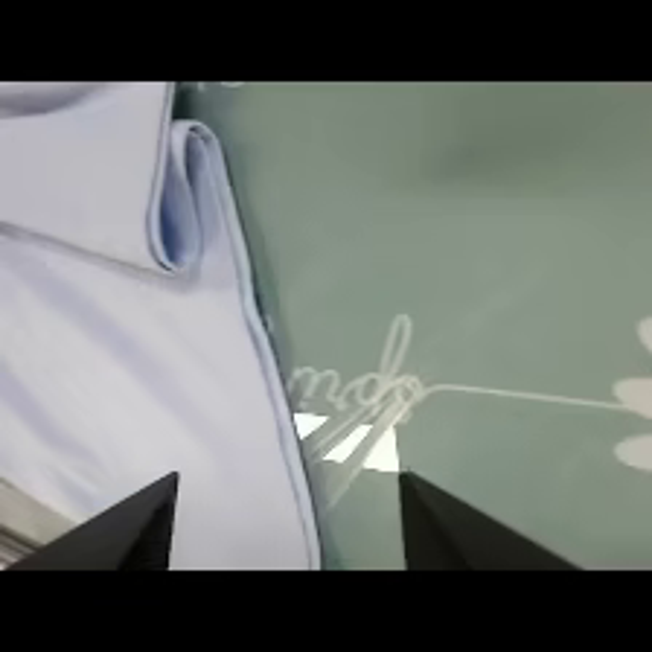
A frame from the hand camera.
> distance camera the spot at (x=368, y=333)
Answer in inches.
10.1 inches
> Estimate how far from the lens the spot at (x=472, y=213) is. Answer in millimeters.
209 millimeters
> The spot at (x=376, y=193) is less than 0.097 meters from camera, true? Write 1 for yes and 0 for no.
0
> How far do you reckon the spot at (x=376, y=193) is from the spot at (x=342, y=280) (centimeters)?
3.7 centimeters
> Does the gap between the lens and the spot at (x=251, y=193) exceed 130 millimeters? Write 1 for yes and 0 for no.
1
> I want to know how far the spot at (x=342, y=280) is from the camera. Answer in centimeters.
25.1 centimeters
